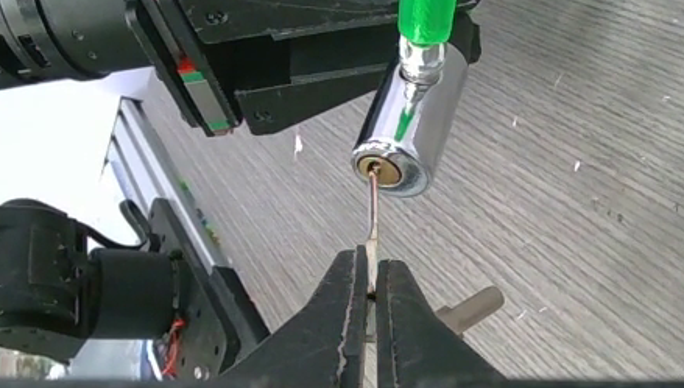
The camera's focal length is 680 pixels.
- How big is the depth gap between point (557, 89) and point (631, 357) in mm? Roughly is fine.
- 38 mm behind.
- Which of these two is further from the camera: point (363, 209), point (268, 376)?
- That's point (363, 209).
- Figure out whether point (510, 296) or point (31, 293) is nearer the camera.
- Point (510, 296) is closest.
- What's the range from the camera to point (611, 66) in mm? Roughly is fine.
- The camera is 214 mm from point (611, 66).
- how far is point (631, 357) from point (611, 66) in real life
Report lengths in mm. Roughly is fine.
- Around 92 mm.
